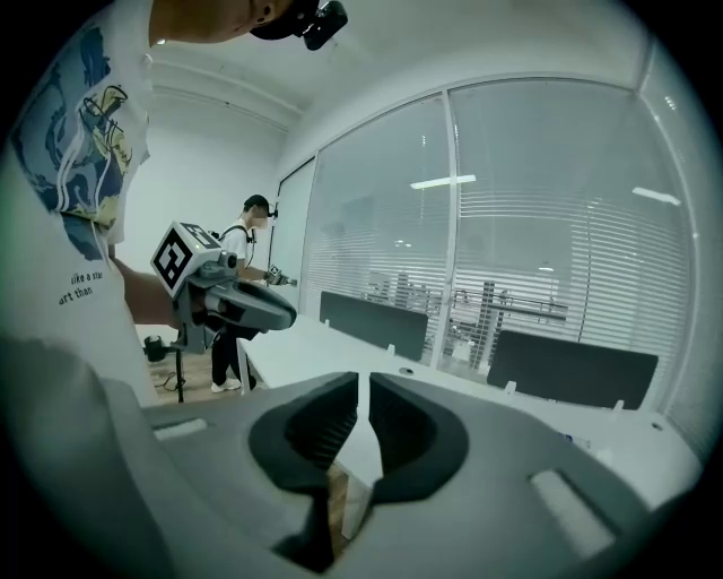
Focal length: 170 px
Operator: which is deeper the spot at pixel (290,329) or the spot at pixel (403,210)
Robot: spot at pixel (290,329)
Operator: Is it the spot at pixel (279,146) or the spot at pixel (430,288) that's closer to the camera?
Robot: spot at pixel (430,288)
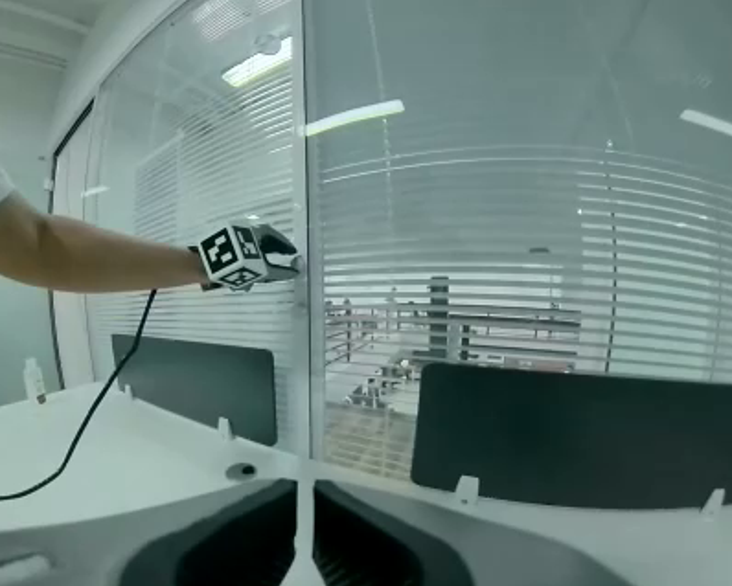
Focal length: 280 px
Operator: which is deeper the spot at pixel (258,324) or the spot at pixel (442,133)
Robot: spot at pixel (258,324)
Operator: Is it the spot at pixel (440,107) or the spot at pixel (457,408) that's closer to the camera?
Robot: spot at pixel (457,408)
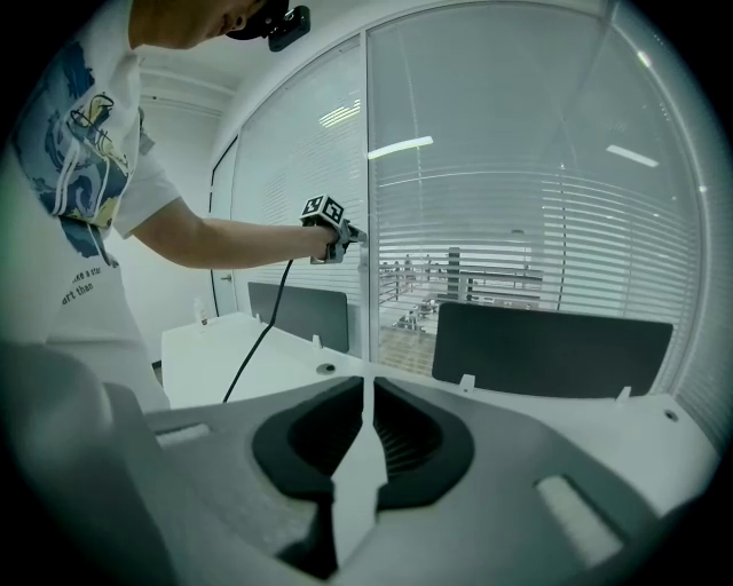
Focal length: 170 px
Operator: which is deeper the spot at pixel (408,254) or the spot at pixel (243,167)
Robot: spot at pixel (243,167)
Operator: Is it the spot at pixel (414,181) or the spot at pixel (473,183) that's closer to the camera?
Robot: spot at pixel (473,183)
